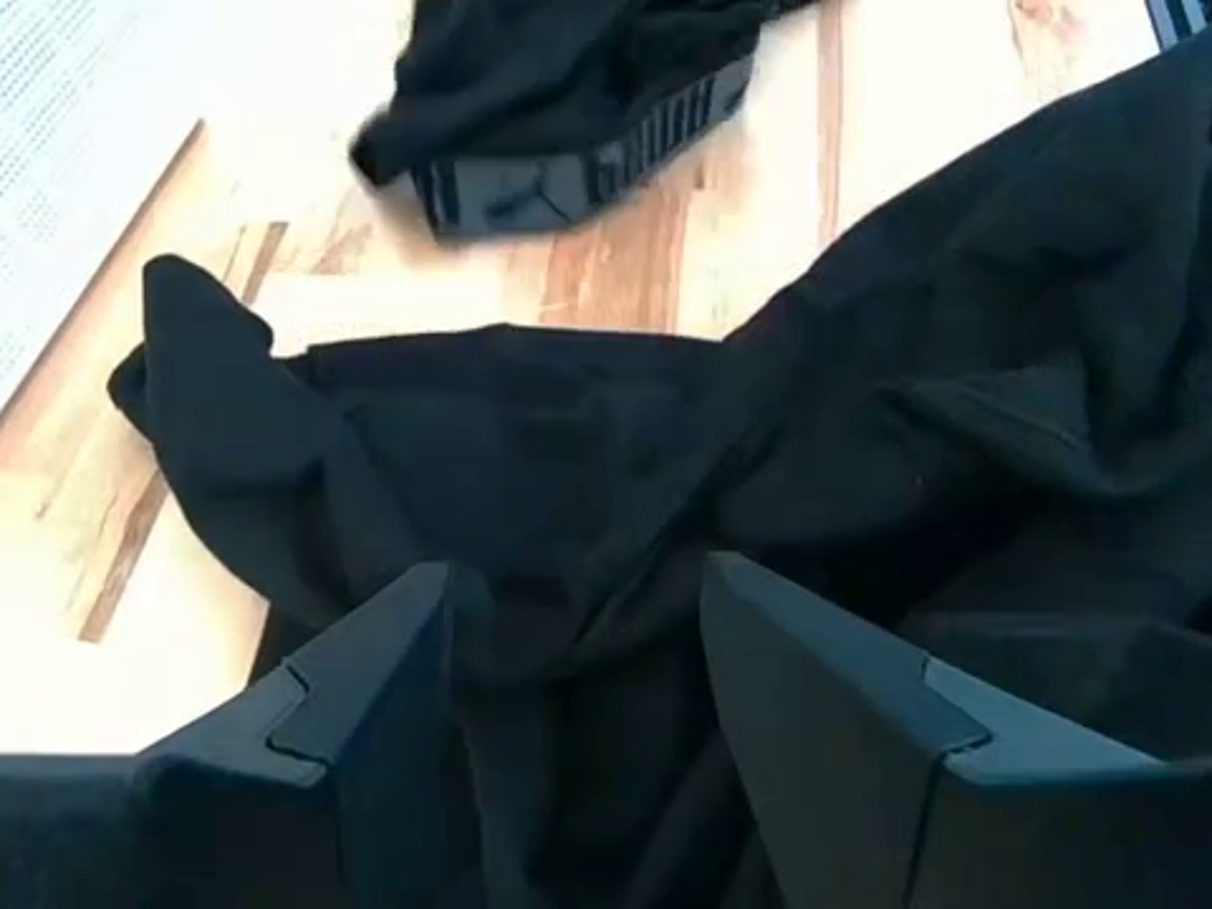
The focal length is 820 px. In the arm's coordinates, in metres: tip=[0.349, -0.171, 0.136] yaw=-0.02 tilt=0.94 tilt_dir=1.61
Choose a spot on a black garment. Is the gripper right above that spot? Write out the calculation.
Black garment: pixel (556, 89)
Spot straight below the gripper: (582, 813)
Error right in the picture ≈ 0.003 m
Error up in the picture ≈ 0.260 m
Picture right, in the arm's axes = (cos(yaw), sin(yaw)) = (cos(-0.02), sin(-0.02)) = (1.000, -0.020)
Picture up, in the arm's axes = (-sin(yaw), cos(yaw)) = (0.020, 1.000)
Move = error right · picture right + error up · picture up = 0.003 · (1.000, -0.020) + 0.260 · (0.020, 1.000) = (0.008, 0.260) m
Goal = tip + move = (0.349, -0.171) + (0.008, 0.260) = (0.357, 0.089) m
Length of the move = √(0.008² + 0.260²) = 0.260 m
Lined up (within 0.02 m)? 0.260 ≥ 0.02, so no
